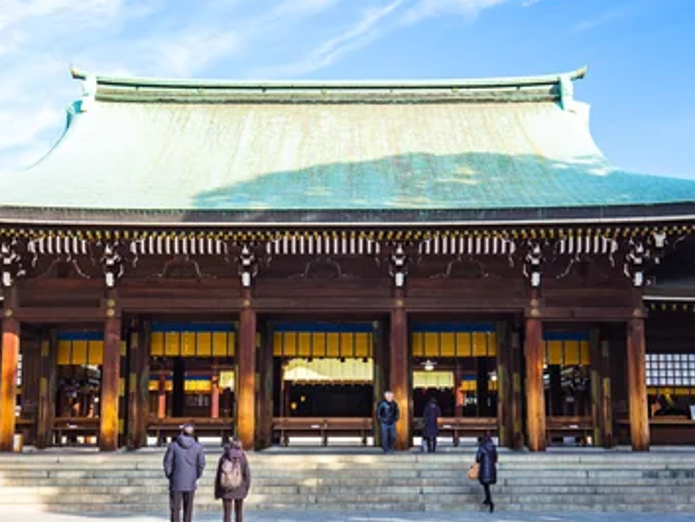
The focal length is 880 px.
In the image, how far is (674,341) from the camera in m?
23.4

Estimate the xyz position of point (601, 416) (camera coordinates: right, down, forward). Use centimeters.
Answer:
(654, 401, 2280)

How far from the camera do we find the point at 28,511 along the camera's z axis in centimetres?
1694

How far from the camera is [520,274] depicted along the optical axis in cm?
2077

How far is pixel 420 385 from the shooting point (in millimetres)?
26438

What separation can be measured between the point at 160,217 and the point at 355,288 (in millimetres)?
4933

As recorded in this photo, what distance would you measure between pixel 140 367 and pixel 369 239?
7.67 metres

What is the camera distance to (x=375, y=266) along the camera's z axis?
20993 mm

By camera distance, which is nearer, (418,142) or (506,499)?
(506,499)

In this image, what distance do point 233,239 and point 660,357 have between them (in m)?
11.9

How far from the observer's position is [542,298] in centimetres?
2072

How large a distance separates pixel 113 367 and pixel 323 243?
5822mm

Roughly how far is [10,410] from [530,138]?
16.1 meters

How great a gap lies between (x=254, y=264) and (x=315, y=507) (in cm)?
595

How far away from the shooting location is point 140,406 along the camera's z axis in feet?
75.0

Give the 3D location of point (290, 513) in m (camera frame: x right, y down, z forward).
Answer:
(-1.08, 4.75, 16.54)

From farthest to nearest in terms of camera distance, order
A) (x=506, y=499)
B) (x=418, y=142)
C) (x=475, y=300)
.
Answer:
(x=418, y=142) → (x=475, y=300) → (x=506, y=499)

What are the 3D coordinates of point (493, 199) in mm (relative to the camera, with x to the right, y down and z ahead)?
(3450, -1448, 20889)

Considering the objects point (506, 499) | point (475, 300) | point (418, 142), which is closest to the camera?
point (506, 499)

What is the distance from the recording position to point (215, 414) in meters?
25.3

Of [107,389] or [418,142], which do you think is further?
[418,142]

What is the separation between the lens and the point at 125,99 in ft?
91.3

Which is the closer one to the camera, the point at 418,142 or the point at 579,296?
the point at 579,296
